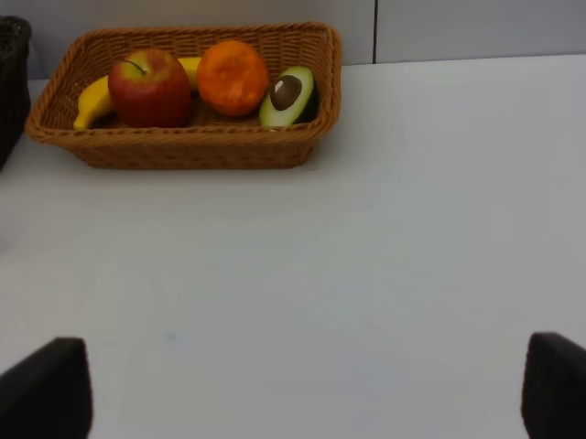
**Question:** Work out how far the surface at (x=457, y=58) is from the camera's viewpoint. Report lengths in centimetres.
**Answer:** roughly 64.9 cm

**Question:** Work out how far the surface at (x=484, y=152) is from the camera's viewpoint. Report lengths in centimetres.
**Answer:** roughly 54.4 cm

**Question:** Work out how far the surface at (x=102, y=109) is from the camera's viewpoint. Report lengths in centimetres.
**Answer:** roughly 56.0 cm

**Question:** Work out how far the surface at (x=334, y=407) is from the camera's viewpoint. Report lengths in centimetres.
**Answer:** roughly 38.4 cm

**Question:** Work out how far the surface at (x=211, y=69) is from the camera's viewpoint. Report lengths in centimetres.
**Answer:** roughly 54.8 cm

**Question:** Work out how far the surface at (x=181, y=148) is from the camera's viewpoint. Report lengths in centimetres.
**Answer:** roughly 51.3 cm

